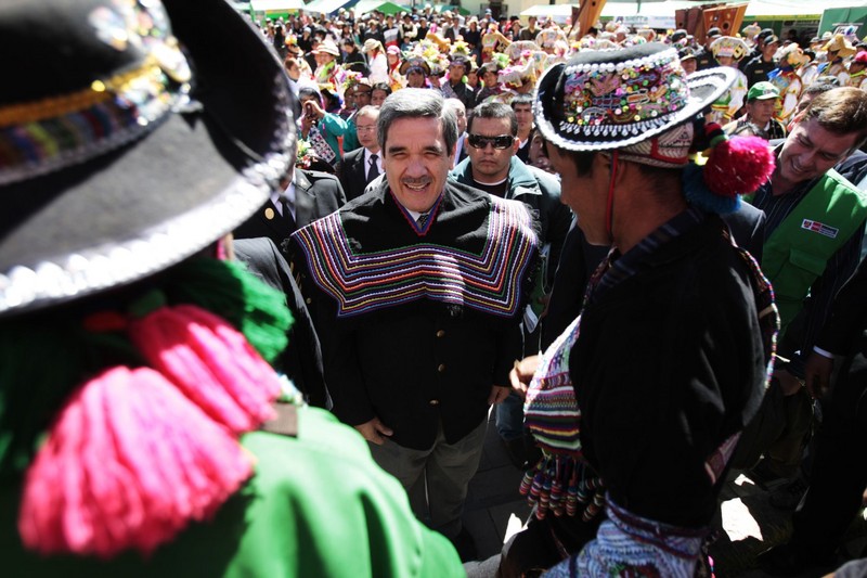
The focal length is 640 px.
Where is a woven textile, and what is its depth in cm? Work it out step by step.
Location: (425, 266)
Edges: (310, 272), (531, 259)
Span in the image = √((531 - 310)² + (272 - 259)²) = 221 px
True span ≈ 47.4 cm
Depth = focal length · true span / span in the image = 640 · 47.4 / 221 = 137.3 cm
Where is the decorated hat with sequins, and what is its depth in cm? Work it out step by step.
Location: (622, 97)
Edges: (535, 112), (733, 77)
Span in the image = √((733 - 535)² + (112 - 77)²) = 201 px
True span ≈ 29.9 cm
Depth = focal length · true span / span in the image = 640 · 29.9 / 201 = 95.2 cm
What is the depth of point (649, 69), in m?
0.939
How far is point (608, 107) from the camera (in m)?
0.951
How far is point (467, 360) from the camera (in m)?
1.423
